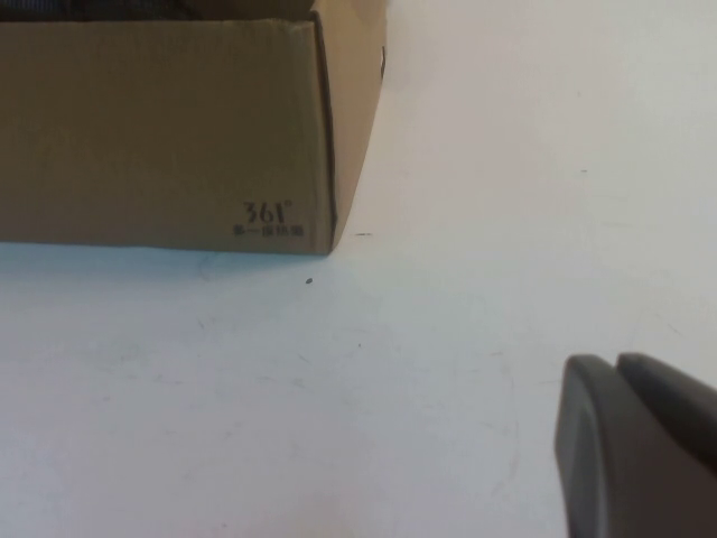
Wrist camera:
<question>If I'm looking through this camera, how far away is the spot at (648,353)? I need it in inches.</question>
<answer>11.8in</answer>
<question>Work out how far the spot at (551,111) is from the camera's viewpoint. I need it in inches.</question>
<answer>18.4in</answer>
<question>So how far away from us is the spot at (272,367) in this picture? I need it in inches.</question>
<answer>11.9in</answer>
